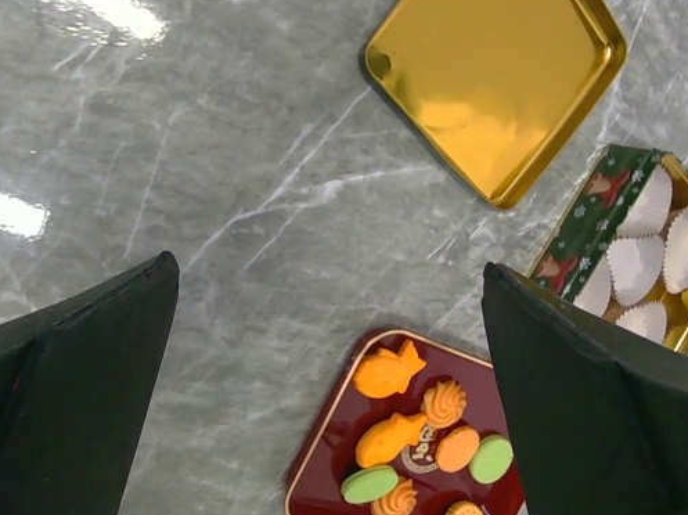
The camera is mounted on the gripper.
With the red tray @ (316, 508) as the fixed target, is the gold tray @ (500, 47) moved down or up in the image? Answer: down
So, is the gold tray @ (500, 47) currently left of my fingers? Answer: no
is the red tray @ (316, 508) right of your jaws? Answer: no
